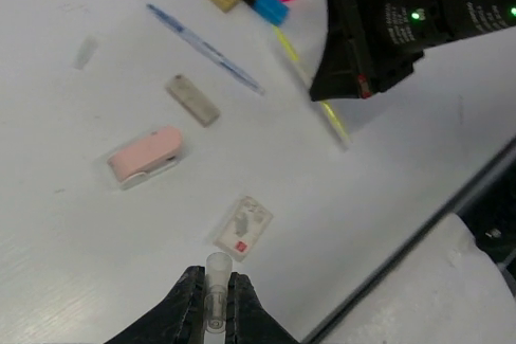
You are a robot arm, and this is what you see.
### Jaw opening for the pink eraser @ 151,150?
[1] 13 mm [2] 27 mm
[2] 27 mm

### Straight-line distance, the pink eraser @ 151,150 to the yellow pen @ 330,113?
[1] 366 mm [2] 646 mm [3] 207 mm [4] 1141 mm
[3] 207 mm

### Could you check which is nearer to the camera, the pink eraser @ 151,150 or the yellow pen?
[1] the yellow pen [2] the pink eraser
[2] the pink eraser

### Sanity check: how long is the pink eraser @ 151,150 really?
[1] 64 mm [2] 141 mm [3] 307 mm [4] 30 mm
[1] 64 mm

